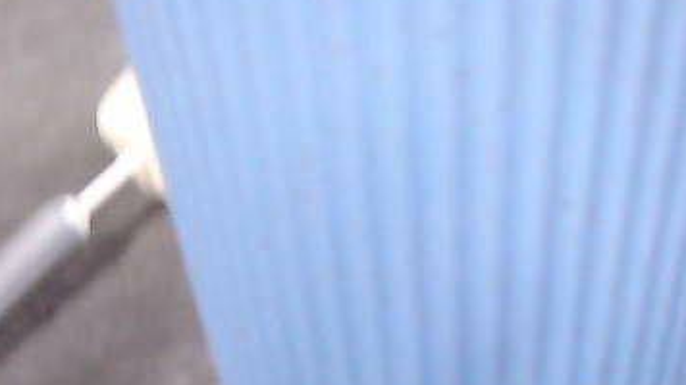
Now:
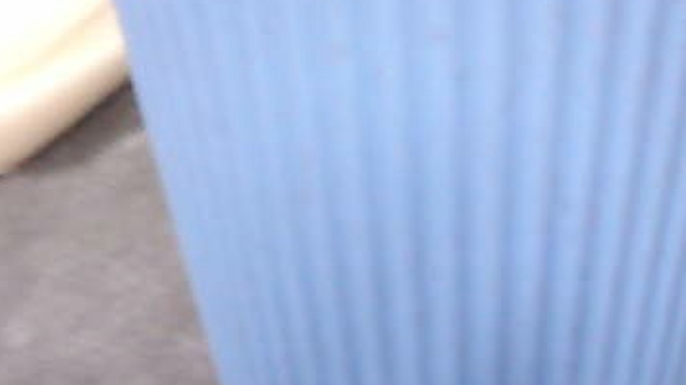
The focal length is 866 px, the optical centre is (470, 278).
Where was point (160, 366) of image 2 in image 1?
hidden
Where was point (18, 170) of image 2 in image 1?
hidden
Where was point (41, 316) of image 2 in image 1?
hidden
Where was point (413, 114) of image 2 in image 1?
moved
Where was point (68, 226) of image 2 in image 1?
hidden
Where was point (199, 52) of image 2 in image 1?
moved
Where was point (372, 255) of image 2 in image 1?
moved
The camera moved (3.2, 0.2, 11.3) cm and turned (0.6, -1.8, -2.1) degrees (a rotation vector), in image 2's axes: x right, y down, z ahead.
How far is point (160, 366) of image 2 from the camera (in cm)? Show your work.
In image 1: hidden, so can't triangulate
Estimated depth ≈ 19.7 cm
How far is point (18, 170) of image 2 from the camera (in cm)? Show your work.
In image 1: hidden, so can't triangulate
Estimated depth ≈ 25.6 cm
